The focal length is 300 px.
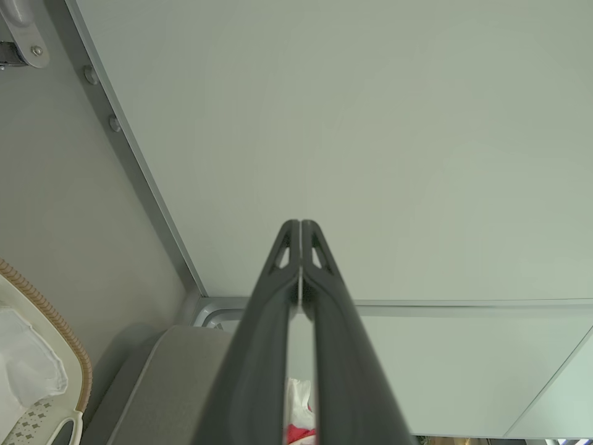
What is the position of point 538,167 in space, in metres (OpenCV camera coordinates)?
(0.458, -0.104, 0.557)

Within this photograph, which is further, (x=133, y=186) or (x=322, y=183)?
(x=133, y=186)

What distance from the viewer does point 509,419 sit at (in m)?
1.209

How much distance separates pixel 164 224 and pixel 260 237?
297mm

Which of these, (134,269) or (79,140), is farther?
(134,269)

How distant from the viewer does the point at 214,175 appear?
65.9 centimetres

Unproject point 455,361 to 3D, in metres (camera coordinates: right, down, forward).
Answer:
(0.525, 0.459, 0.998)

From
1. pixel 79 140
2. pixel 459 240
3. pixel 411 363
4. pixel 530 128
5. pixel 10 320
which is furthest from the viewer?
pixel 411 363

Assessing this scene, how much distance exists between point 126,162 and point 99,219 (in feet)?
0.528

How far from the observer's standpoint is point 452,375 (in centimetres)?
104.8

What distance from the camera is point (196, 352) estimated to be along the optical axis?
627 millimetres

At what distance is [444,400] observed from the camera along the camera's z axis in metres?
1.157

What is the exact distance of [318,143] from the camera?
1.929 ft

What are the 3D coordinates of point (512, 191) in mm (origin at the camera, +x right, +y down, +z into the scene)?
(433, -63, 597)

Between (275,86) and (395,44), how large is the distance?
0.208 metres

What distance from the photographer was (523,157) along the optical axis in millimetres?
550

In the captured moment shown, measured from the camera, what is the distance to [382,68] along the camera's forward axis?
0.491 meters

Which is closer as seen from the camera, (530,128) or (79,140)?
(530,128)

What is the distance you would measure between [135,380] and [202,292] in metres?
0.345

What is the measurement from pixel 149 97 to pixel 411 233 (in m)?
0.627

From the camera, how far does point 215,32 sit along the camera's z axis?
18.99 inches

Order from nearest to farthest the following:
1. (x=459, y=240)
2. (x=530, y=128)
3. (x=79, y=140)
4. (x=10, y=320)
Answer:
1. (x=10, y=320)
2. (x=530, y=128)
3. (x=79, y=140)
4. (x=459, y=240)

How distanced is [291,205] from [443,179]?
1.059ft
